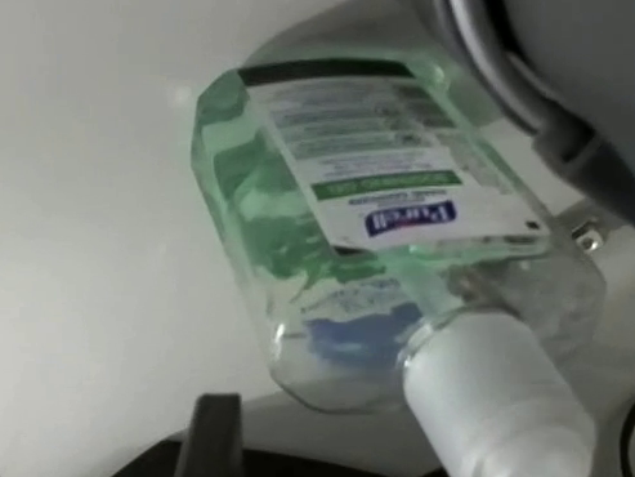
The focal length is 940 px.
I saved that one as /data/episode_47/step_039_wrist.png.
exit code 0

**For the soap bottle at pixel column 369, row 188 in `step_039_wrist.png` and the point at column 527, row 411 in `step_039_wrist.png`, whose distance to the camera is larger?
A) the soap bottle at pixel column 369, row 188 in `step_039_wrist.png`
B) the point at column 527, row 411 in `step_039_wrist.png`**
A

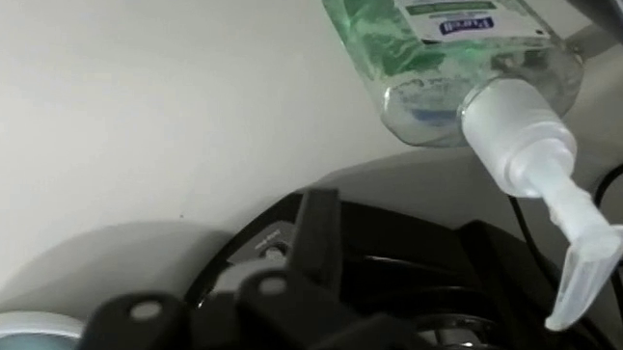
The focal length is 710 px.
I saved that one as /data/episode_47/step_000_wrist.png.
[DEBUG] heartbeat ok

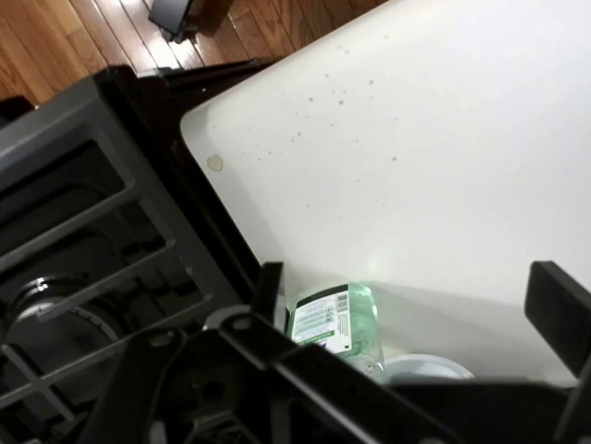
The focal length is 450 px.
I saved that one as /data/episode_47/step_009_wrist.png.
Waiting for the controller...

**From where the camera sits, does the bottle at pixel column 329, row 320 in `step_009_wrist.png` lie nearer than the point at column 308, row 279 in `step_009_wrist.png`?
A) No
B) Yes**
B

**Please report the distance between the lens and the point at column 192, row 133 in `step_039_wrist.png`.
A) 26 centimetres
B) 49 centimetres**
A

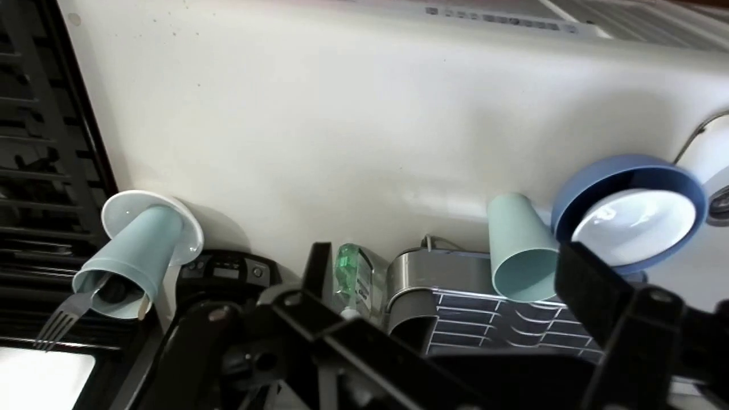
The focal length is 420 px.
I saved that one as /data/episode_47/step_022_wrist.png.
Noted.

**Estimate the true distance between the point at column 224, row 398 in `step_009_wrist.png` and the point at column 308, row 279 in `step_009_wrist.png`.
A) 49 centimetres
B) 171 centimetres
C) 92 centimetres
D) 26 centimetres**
D

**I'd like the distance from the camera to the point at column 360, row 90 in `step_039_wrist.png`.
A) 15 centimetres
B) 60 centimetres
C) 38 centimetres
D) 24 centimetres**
D

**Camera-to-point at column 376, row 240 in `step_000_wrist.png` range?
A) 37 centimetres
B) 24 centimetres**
A

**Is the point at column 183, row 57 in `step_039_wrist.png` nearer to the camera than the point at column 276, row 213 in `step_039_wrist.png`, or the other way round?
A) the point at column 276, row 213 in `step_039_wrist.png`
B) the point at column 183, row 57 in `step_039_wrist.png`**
A

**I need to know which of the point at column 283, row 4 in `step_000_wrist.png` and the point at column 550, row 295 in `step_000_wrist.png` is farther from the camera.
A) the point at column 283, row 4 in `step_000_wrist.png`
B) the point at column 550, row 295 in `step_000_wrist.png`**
B

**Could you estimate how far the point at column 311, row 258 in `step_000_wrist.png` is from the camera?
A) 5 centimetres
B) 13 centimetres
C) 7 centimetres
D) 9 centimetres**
B

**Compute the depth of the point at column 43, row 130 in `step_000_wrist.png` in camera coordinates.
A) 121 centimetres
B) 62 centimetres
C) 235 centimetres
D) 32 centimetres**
D

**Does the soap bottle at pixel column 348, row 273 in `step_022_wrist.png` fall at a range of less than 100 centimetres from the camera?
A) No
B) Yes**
B

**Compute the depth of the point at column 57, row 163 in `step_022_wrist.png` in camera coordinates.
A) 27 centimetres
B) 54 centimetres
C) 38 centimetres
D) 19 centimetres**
B

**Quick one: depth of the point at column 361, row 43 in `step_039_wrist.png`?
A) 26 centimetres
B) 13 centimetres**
A

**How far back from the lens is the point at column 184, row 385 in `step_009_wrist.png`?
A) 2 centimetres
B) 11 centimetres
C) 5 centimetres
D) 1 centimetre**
B

